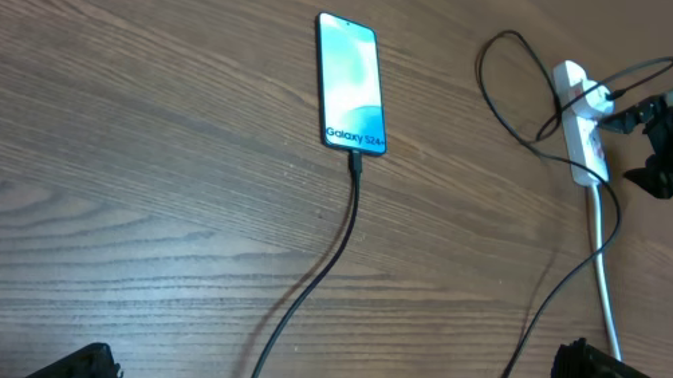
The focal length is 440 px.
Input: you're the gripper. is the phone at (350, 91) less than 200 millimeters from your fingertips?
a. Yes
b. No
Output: b. No
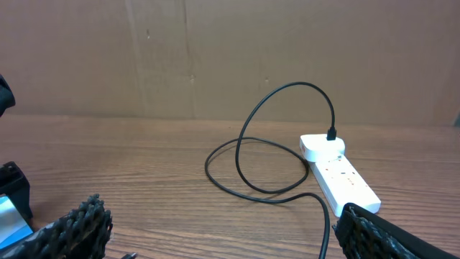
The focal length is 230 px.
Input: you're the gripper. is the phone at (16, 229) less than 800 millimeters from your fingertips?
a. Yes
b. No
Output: a. Yes
